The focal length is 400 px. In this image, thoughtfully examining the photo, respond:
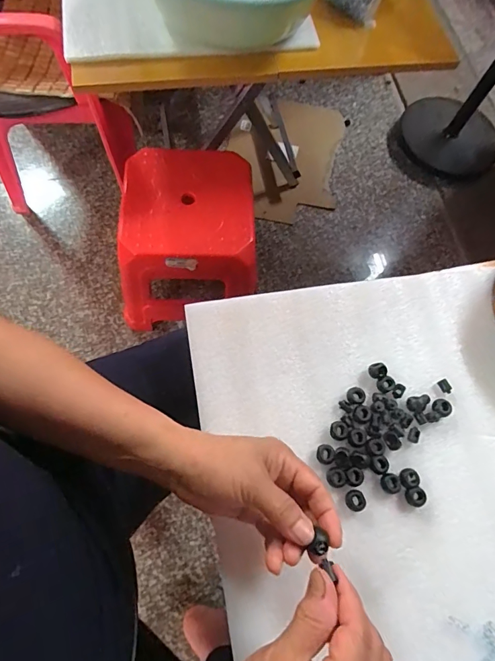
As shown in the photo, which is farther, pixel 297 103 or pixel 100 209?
pixel 297 103

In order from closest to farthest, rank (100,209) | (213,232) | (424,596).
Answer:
(424,596) < (213,232) < (100,209)

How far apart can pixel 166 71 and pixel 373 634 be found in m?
0.695

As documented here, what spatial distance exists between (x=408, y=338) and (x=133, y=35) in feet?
1.957

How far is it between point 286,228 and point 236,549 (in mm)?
891

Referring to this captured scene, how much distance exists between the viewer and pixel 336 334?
427 millimetres

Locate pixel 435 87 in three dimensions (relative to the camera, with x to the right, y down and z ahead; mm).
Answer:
(690, -897, 1459)

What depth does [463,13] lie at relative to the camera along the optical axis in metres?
1.575

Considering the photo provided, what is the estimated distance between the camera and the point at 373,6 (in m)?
0.633

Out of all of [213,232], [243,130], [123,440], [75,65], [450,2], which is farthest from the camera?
[450,2]

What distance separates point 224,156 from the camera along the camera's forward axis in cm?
80.3

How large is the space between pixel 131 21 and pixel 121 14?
24 mm

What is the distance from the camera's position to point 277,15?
1.865 feet

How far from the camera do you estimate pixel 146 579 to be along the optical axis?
0.777 m

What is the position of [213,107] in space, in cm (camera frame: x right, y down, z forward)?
(-11.3, -73.0, 126.9)

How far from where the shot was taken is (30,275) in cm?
97.7

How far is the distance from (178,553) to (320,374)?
1.926 feet

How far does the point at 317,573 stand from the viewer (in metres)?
0.270

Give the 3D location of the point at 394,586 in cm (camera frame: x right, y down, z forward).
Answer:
(12.5, 21.8, 35.6)

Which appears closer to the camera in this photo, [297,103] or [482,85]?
[482,85]

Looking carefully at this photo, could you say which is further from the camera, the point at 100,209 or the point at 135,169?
the point at 100,209

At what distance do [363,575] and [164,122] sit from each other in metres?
1.257

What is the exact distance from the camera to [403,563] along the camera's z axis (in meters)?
0.364
